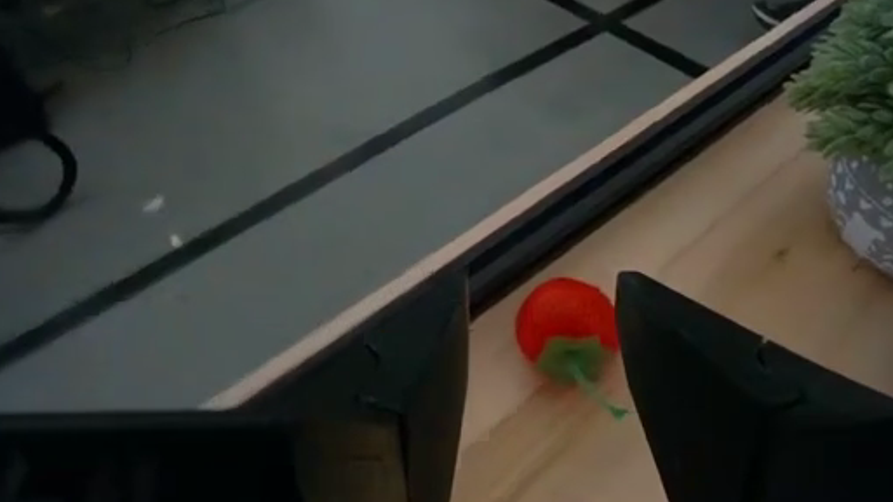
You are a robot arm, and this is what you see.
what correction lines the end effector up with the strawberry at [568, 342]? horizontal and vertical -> 16 mm to the right and 61 mm down.
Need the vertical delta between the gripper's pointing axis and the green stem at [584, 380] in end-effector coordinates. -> 75 mm down.
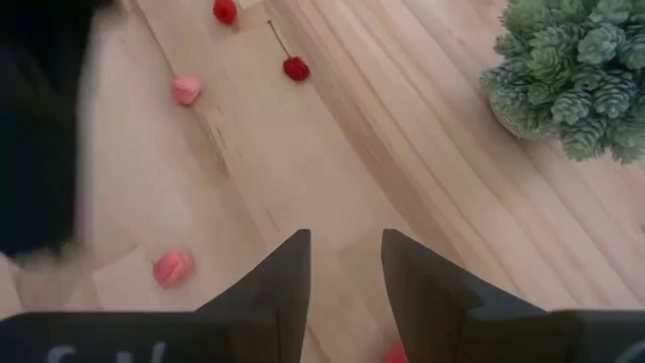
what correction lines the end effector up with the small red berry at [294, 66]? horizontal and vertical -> 36 mm to the left and 52 mm up.
